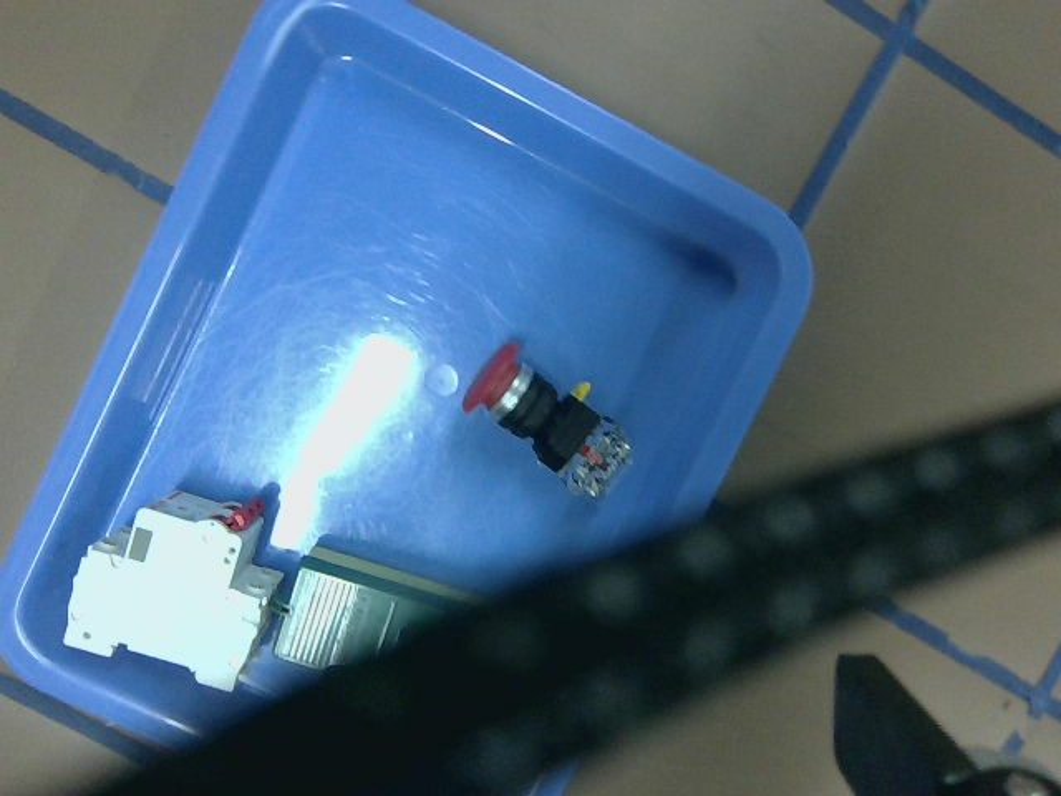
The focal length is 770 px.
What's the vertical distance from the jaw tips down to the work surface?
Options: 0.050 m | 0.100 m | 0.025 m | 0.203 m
0.203 m

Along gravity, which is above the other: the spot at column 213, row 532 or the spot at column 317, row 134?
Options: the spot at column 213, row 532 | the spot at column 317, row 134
the spot at column 213, row 532

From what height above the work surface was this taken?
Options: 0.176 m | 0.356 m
0.356 m

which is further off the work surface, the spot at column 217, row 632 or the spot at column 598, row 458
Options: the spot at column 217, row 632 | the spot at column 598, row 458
the spot at column 217, row 632

